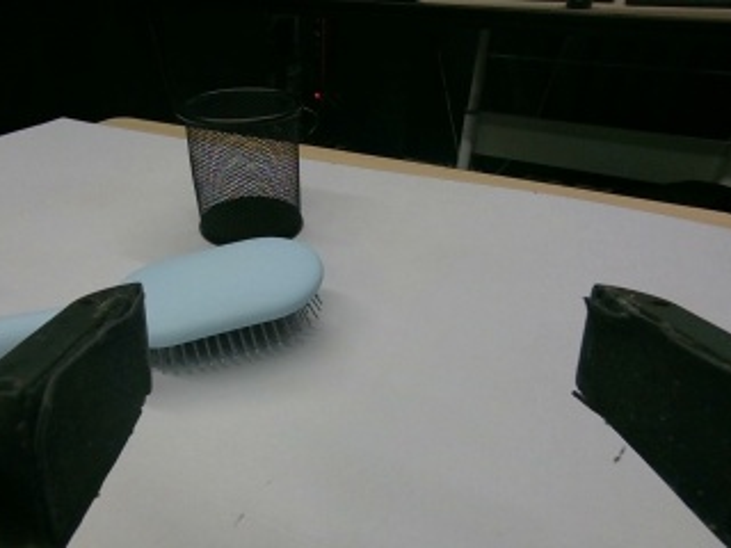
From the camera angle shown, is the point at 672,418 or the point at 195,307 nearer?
the point at 672,418

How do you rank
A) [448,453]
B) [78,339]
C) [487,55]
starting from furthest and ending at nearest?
[487,55], [448,453], [78,339]

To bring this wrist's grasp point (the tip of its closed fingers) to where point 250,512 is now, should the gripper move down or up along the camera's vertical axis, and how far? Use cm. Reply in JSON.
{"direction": "down", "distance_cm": 8.9}

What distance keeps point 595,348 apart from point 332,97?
6.695ft

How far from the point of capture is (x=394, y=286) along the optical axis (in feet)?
1.104

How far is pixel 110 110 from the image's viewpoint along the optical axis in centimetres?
144.0

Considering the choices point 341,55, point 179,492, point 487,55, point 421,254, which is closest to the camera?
point 179,492

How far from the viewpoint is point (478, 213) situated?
43.7 centimetres

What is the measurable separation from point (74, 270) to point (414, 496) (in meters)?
0.272

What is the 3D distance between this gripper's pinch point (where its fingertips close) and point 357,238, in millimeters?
278

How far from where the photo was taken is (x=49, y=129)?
0.583m

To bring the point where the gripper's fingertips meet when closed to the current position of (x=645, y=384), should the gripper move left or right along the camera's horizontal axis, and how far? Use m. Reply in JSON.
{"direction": "right", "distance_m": 0.045}

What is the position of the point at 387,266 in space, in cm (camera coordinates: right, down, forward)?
(1.5, -0.6, 35.6)

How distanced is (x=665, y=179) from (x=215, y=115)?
162.4cm

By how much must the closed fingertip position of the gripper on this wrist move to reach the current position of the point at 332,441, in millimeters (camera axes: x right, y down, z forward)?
(-14, 71, 114)

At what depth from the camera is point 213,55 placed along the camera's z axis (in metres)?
1.545

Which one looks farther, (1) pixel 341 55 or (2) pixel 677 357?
(1) pixel 341 55

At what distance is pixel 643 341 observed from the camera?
82mm

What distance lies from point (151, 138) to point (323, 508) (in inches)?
19.98

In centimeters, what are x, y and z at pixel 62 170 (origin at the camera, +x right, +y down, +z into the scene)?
(-30.9, -10.7, 47.8)

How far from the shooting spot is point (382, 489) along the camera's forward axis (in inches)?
8.22

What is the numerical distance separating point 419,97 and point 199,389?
1.789m

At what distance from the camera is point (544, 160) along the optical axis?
1.710 metres

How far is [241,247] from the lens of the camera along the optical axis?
28.5 cm

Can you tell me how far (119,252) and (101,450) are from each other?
0.318m

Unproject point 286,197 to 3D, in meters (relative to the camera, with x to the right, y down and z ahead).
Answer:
(-0.059, -0.057, 0.363)

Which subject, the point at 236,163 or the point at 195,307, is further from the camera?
the point at 236,163
